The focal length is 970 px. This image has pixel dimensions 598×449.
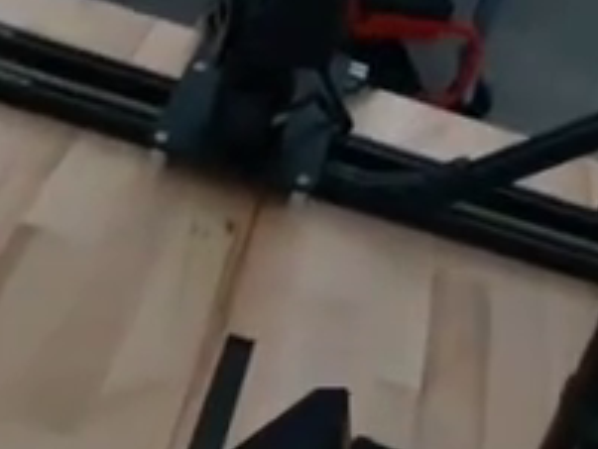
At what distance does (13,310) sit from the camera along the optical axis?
601 millimetres

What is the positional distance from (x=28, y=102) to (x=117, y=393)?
28.6 cm

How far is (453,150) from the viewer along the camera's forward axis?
0.85 metres

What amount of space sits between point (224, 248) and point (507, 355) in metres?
0.21

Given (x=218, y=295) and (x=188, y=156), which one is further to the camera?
(x=188, y=156)

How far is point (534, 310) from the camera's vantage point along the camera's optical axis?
71.5cm

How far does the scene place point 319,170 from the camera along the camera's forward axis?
74.6 centimetres

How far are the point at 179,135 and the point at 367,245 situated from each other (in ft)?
0.53

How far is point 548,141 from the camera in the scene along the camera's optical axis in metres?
0.69

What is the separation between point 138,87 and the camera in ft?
2.62

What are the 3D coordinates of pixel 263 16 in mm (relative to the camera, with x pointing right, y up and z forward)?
(-21, 135, 642)

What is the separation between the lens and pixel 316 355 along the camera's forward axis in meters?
0.63

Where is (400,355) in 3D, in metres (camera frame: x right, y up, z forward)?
(0.069, -0.089, 0.645)

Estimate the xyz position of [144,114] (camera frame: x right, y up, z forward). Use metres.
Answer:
(-0.116, 0.084, 0.769)

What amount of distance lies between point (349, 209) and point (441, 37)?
187.0 cm

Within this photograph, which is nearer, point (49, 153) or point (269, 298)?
point (269, 298)

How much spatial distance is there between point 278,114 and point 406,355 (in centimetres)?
21.3

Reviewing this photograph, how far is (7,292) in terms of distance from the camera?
0.61m

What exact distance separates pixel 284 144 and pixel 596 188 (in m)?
0.30

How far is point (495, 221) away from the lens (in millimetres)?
768

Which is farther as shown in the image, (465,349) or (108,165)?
(108,165)
